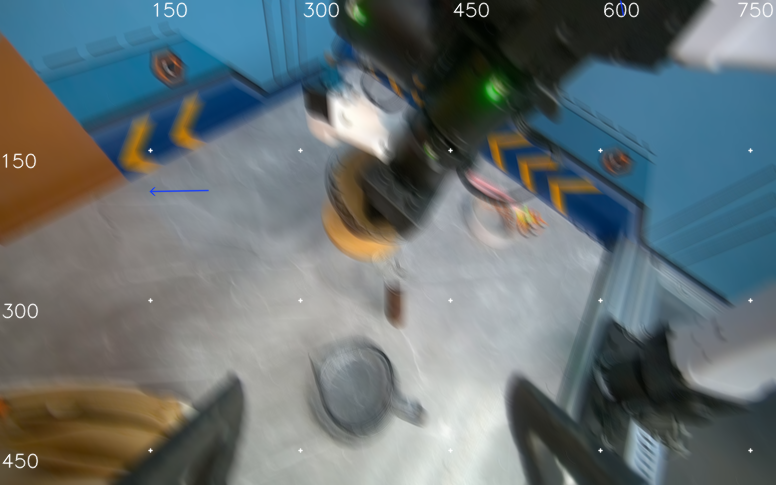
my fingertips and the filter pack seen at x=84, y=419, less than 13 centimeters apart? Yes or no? No
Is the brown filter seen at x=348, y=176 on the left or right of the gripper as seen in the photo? Left, I think.
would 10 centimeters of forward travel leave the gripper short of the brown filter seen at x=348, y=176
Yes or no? Yes
